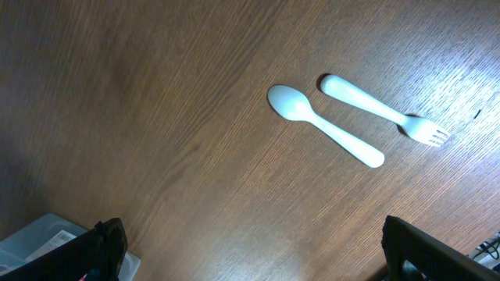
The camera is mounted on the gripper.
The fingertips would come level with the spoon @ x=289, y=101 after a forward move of 20 centimeters.
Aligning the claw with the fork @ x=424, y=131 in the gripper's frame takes 19 centimeters right and 4 centimeters down.
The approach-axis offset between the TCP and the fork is 19 centimeters.
